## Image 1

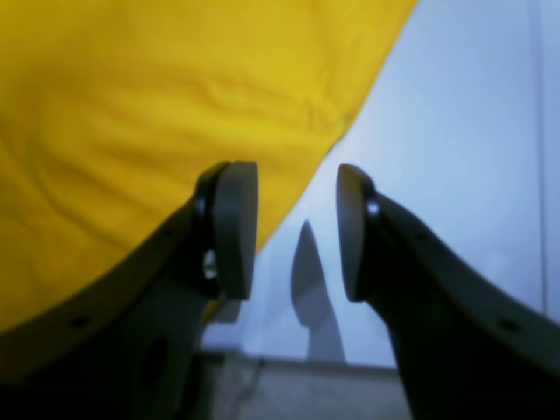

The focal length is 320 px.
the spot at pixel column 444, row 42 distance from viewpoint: 0.196 meters.
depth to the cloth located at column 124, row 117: 0.172 meters.
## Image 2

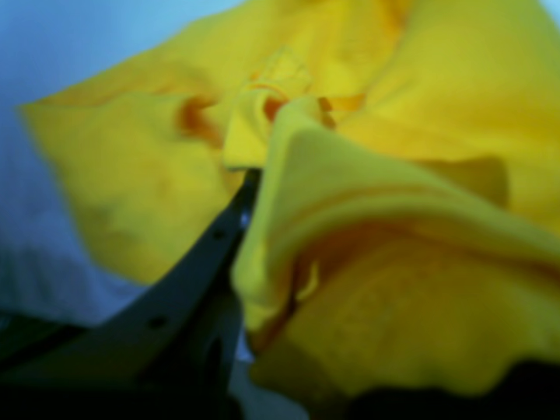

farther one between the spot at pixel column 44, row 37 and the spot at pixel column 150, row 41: The spot at pixel column 44, row 37.
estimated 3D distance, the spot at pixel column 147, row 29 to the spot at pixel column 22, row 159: 0.235 meters.
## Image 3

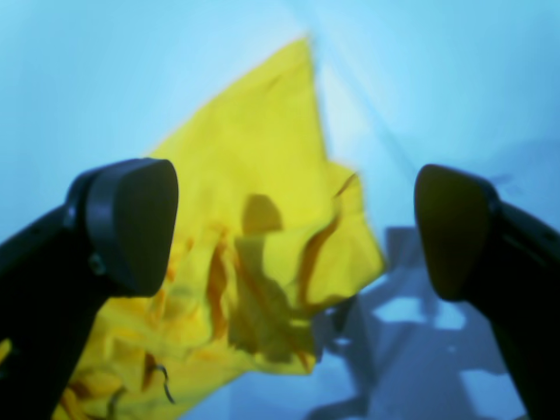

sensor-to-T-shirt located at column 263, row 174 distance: 0.196 meters.
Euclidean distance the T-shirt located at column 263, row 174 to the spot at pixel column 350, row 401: 0.161 meters.
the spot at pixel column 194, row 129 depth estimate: 0.202 meters.
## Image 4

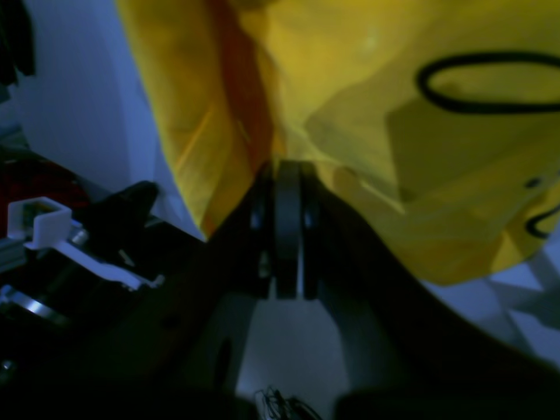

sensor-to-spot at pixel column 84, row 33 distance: 0.377 meters.
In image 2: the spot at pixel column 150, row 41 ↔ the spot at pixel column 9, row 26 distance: 0.180 meters.
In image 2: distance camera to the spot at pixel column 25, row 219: 0.391 meters.
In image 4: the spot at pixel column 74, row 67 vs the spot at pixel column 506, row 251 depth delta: 0.310 meters.
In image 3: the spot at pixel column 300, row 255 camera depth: 0.185 meters.
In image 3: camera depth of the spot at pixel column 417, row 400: 0.200 meters.
